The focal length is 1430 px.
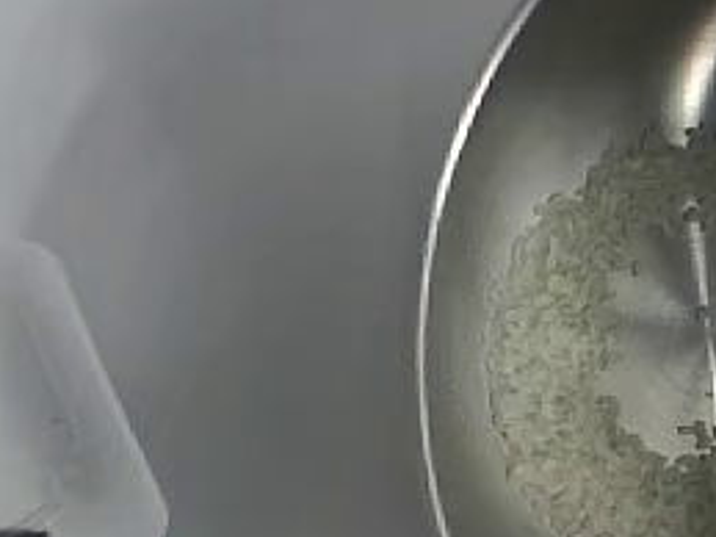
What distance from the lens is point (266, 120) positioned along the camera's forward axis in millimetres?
357

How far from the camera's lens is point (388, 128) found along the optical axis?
1.202ft

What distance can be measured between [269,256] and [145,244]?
0.030 m

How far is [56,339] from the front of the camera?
0.344 m

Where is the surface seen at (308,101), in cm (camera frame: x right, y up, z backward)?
(-1.2, 4.2, -36.0)

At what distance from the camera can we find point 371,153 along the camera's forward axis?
365 mm

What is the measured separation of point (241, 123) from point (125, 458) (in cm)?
8.6

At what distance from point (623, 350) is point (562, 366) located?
0.018 m

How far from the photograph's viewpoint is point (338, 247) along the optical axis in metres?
0.362

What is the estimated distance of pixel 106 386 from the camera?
1.139ft

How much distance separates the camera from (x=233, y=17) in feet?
1.163

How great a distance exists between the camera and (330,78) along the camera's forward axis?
362 millimetres

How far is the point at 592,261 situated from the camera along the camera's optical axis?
1.273 ft

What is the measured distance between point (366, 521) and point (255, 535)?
2.8 cm

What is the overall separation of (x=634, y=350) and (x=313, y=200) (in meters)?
0.101

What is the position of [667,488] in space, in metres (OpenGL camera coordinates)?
(0.087, -0.063, -0.390)

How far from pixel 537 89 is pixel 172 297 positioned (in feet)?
0.350

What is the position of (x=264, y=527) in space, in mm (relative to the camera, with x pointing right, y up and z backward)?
(-23, -64, -354)
